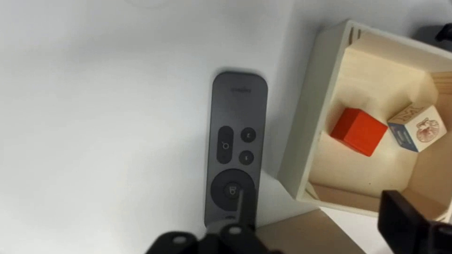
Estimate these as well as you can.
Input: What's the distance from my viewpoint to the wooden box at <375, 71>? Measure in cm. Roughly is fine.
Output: Close to 30 centimetres.
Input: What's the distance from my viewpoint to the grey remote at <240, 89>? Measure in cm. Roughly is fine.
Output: Close to 29 centimetres.
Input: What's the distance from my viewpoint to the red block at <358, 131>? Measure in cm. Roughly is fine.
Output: Close to 28 centimetres.
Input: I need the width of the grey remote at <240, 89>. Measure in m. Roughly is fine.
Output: The grey remote at <240, 89>: about 0.05 metres.
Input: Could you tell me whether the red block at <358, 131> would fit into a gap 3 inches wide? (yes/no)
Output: Yes.
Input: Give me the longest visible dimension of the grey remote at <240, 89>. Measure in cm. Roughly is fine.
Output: It measures roughly 13 centimetres.
